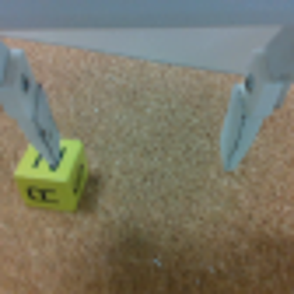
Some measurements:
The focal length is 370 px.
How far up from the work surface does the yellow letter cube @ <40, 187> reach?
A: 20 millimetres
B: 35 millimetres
B: 35 millimetres
